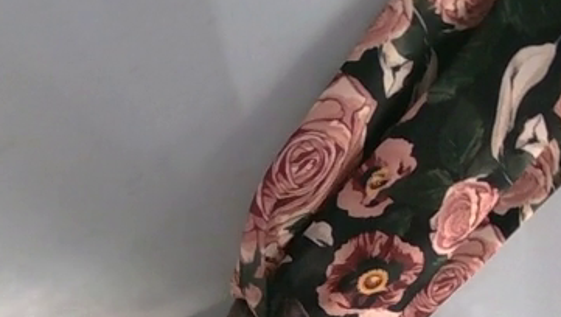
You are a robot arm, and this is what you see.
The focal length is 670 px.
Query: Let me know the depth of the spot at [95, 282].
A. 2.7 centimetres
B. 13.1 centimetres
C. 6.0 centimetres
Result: B
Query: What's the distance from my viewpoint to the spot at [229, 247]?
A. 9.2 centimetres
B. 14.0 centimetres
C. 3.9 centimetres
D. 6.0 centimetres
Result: B
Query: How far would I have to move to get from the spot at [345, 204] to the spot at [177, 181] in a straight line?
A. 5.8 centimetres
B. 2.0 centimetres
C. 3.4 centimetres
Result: C
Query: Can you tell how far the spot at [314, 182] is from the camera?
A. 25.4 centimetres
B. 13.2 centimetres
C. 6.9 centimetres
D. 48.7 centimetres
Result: B
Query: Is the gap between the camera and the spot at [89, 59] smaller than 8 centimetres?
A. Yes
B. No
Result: B
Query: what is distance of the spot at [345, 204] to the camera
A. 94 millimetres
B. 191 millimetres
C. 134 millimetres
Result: C
